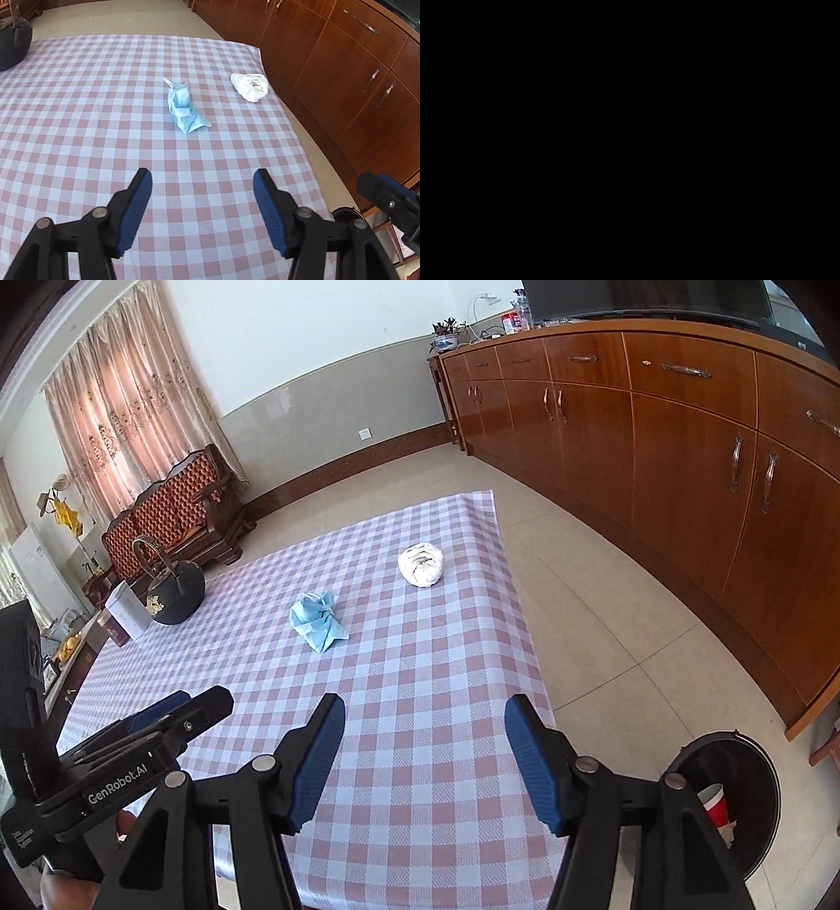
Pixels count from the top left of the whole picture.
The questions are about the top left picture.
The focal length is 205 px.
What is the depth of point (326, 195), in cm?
74.2
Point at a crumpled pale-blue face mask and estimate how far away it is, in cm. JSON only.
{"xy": [185, 109], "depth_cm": 24.6}
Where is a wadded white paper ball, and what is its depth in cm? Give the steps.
Position in the image: (251, 87)
Opposite edges: (234, 87), (269, 88)
Apparent span = √((269 - 234)² + (88 - 87)²) = 35 px
Real span ≈ 5.8 cm
Depth = focal length × real span / apparent span = 205 × 5.8 / 35 = 34.0 cm
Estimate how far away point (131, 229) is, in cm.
7.6
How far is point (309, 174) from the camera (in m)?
0.242
